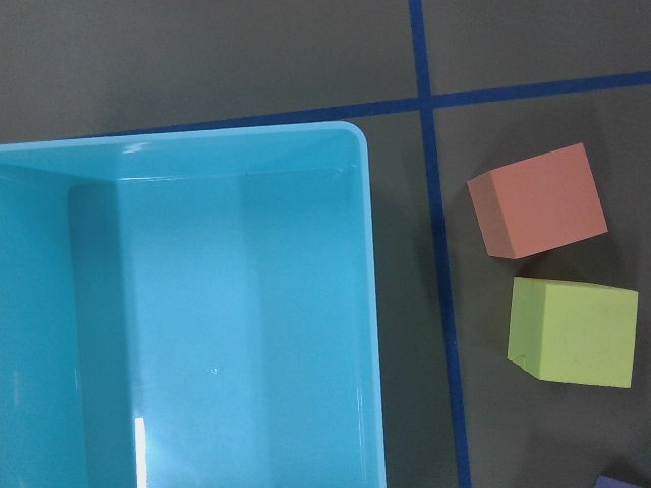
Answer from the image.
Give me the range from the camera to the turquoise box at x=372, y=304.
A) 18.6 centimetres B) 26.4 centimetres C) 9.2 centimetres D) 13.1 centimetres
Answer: B
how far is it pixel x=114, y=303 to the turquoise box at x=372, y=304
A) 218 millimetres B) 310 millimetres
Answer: A
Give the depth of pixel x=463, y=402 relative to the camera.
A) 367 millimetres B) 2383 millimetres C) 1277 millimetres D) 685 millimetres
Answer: A
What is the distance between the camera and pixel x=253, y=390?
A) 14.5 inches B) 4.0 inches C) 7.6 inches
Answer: A
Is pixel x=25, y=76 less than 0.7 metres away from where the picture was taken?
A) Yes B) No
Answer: A
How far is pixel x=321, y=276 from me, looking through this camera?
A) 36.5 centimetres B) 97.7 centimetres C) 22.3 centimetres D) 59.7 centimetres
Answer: A
